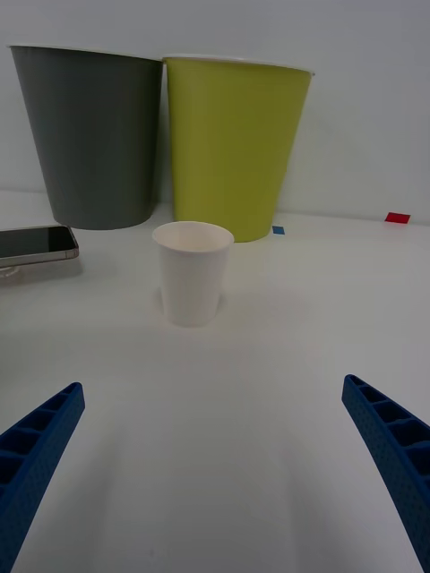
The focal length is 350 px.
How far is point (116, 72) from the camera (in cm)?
41.9
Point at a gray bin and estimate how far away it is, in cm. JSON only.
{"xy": [93, 134], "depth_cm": 45.3}
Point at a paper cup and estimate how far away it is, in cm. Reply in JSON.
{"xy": [193, 270], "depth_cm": 29.0}
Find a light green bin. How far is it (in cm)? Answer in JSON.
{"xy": [232, 144], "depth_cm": 44.5}
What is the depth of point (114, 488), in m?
0.196
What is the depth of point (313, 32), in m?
0.525
